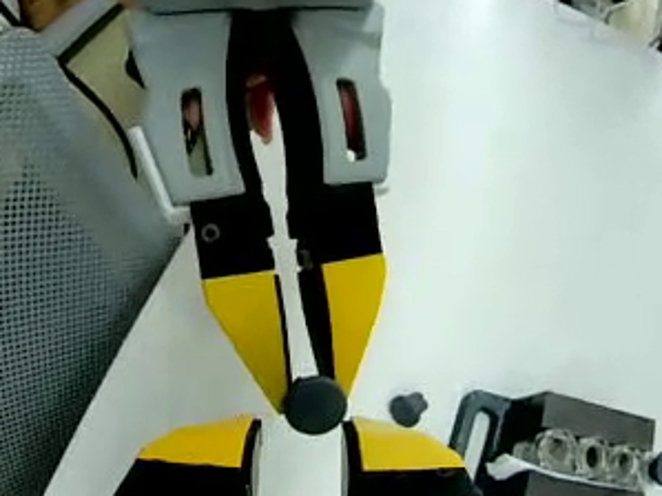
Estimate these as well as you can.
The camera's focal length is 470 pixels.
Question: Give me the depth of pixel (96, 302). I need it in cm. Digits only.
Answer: 25.3

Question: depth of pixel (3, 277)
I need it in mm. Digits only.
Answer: 198

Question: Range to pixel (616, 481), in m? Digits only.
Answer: 0.184

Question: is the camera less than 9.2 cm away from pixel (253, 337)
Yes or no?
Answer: no

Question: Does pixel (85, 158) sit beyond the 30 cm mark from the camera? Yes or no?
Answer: no

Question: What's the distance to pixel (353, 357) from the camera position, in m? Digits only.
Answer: 0.141

